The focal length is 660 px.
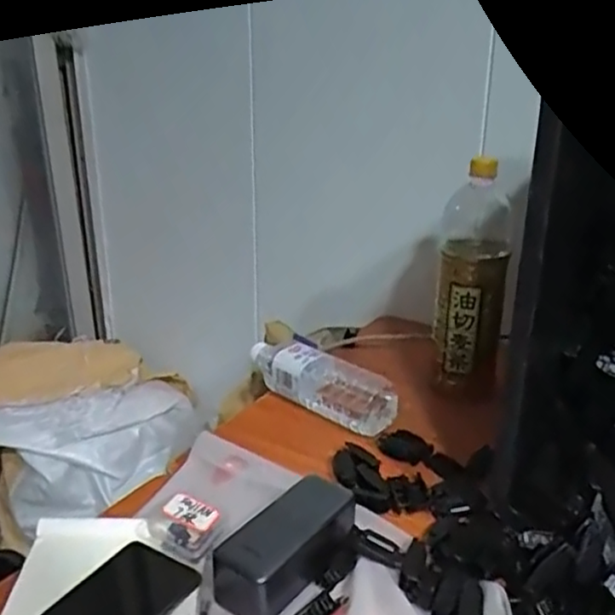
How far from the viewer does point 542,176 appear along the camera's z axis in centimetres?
47.7

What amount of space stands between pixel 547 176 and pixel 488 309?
27.8cm

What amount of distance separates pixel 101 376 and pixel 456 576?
31.06 inches

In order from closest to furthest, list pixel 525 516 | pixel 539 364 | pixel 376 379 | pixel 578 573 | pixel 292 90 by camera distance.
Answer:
1. pixel 578 573
2. pixel 525 516
3. pixel 539 364
4. pixel 376 379
5. pixel 292 90

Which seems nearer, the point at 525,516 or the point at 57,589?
the point at 57,589

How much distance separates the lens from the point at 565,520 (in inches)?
20.95

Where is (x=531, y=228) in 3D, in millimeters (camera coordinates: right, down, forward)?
(169, -59, 493)

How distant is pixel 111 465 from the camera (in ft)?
3.708

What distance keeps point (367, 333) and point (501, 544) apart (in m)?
0.418

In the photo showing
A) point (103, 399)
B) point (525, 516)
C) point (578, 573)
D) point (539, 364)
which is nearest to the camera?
point (578, 573)

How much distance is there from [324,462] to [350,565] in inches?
5.93

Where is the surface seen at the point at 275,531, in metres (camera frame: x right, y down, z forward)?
(-0.025, 0.177, 0.518)

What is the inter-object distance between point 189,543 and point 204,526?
19 mm

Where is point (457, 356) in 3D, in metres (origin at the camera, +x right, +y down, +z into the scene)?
(0.177, 0.058, 0.772)

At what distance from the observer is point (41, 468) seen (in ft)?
3.577

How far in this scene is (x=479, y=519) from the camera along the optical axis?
57.1cm

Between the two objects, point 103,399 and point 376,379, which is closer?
point 376,379

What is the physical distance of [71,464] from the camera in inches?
43.41

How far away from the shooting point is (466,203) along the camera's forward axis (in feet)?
2.420

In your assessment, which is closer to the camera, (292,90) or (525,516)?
(525,516)

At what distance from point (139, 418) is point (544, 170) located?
88.0 centimetres

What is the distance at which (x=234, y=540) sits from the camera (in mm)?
517

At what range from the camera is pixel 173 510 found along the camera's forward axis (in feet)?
1.849
